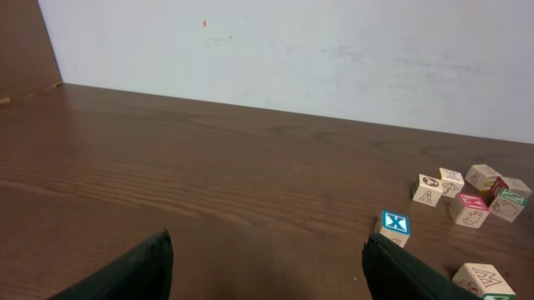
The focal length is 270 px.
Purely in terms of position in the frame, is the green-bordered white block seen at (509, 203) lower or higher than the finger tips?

higher

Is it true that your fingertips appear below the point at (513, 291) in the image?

no

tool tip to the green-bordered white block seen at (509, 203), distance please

42.3 cm

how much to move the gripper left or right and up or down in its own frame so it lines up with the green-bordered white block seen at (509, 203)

32.5 cm right, 15.2 cm down

